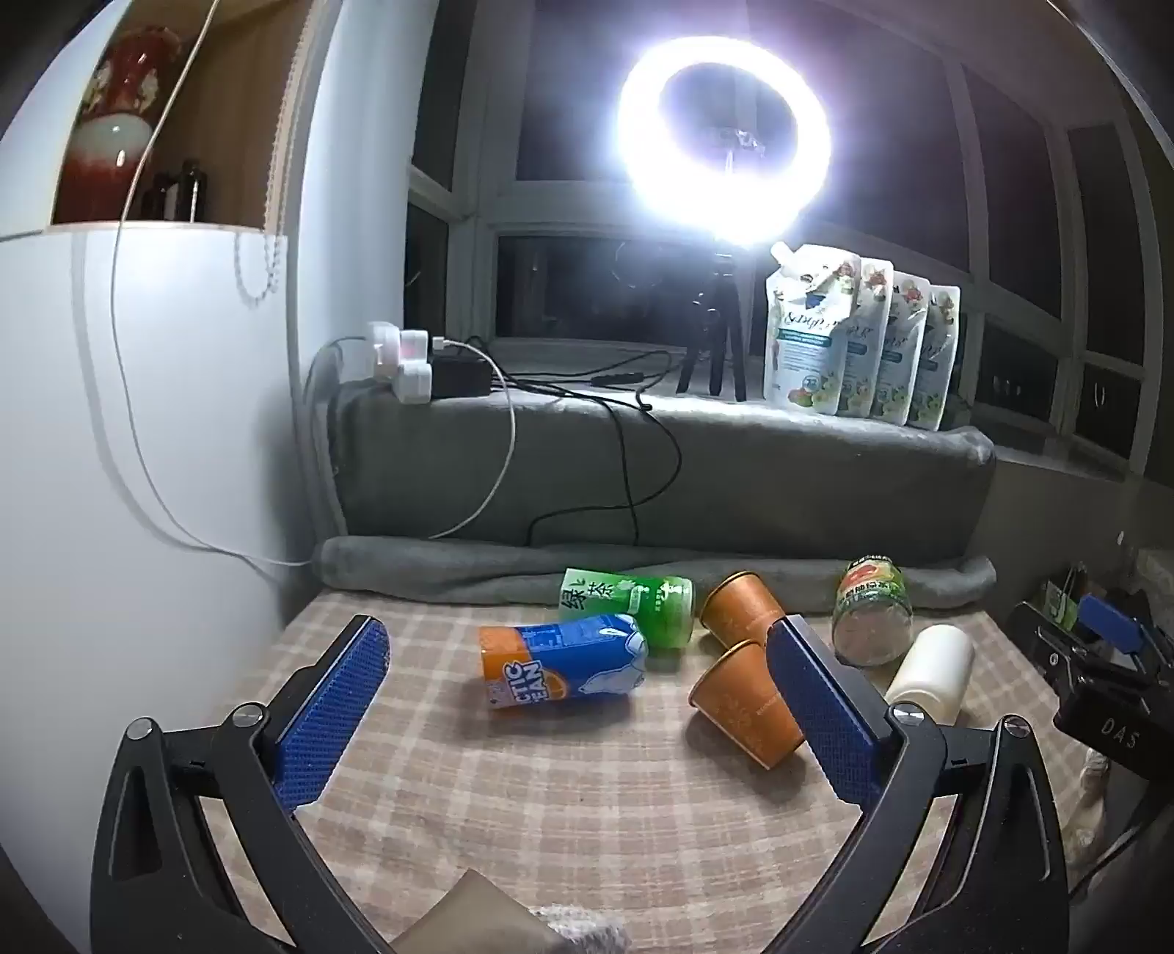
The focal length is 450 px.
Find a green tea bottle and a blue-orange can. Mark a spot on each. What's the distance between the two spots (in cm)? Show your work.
Green tea bottle: at (632, 606), depth ≈ 37.0 cm
Blue-orange can: at (562, 661), depth ≈ 30.2 cm
Difference in the image plane ≈ 6.1 cm
Depth difference = 37.0 − 30.2 = 6.8 cm
Distance = √(difference in the image plane² + depth difference²) = √(6.1² + 6.8²) = 9.1 cm
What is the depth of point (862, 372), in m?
0.503
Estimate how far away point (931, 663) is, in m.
0.256
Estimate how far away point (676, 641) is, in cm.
36.5
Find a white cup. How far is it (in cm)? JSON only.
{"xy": [932, 672], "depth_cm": 24.6}
